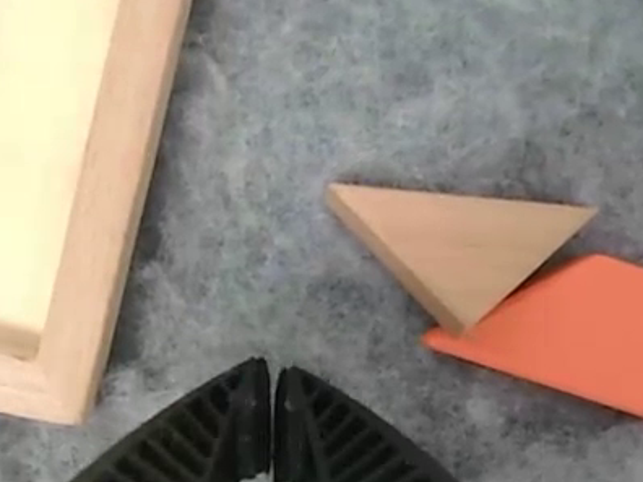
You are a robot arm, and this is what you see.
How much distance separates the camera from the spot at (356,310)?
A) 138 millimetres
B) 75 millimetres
A
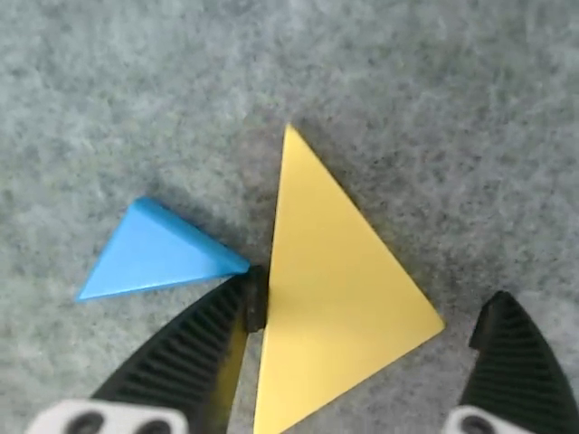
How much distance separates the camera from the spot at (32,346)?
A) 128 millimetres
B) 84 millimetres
A
